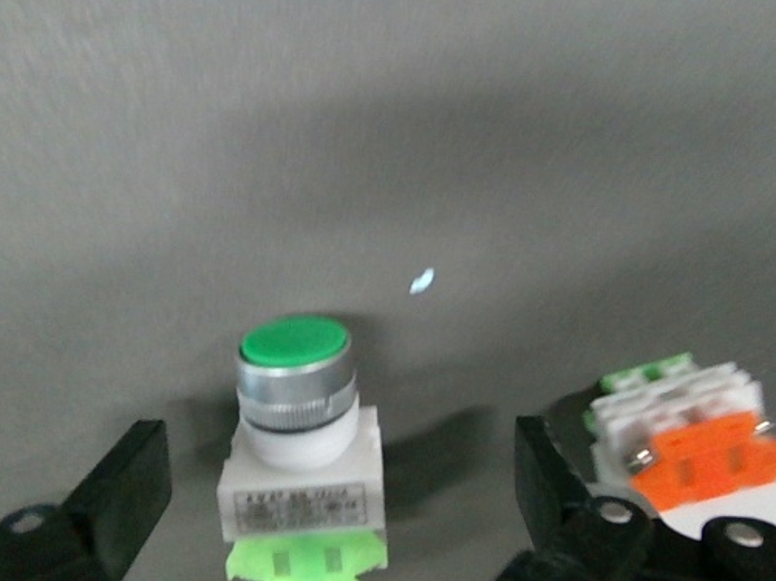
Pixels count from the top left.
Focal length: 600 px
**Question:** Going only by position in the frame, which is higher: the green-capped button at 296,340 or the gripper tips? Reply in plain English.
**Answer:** The green-capped button at 296,340 is higher in the frame.

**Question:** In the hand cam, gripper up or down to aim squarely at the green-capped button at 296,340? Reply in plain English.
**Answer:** Pointing the TCP at the green-capped button at 296,340 means moving it in the image up.

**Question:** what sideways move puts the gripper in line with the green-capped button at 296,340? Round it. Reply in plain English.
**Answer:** In the left-right direction, the green-capped button at 296,340 is displaced from the claw by 1 centimeter left.

